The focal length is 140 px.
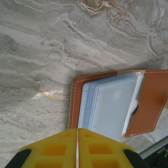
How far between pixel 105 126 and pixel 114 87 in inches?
1.89

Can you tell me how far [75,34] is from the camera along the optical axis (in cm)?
10.5

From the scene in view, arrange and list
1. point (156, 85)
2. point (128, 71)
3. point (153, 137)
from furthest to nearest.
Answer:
point (153, 137)
point (156, 85)
point (128, 71)

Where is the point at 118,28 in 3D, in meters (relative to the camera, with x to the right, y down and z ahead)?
(0.031, -0.051, 0.128)

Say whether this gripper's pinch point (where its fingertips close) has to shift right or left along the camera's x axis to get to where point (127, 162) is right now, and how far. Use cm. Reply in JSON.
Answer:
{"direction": "right", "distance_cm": 2.2}

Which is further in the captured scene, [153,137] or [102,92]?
[153,137]

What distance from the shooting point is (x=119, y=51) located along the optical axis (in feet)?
0.46

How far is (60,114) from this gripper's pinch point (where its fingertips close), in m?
0.04

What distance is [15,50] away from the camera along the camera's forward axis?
0.08 meters

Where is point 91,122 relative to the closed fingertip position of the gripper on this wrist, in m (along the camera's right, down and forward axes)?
(0.012, 0.003, 0.042)

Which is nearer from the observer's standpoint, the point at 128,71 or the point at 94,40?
the point at 94,40

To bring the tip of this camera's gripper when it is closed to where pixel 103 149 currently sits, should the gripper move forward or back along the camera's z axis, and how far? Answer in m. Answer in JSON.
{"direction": "back", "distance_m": 0.022}

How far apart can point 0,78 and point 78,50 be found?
2.41 inches

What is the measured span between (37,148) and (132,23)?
0.13m

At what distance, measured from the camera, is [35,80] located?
0.328 ft

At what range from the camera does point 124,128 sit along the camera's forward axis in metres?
0.19

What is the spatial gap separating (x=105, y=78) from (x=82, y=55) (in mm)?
33

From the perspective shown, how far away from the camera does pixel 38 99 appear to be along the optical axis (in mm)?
108

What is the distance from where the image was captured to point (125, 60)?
0.15 m

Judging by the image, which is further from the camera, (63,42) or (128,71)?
(128,71)

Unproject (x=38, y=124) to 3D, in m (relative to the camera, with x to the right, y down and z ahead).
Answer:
(-0.040, 0.036, 0.118)

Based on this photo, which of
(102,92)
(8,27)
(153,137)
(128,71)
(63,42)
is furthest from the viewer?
(153,137)

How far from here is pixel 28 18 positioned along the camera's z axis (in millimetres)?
81

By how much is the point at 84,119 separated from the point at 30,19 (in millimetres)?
98

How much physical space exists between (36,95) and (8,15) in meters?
0.06

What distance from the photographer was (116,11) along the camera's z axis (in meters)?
0.12

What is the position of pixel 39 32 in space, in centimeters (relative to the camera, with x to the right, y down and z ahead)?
(-2.9, -3.4, 8.8)
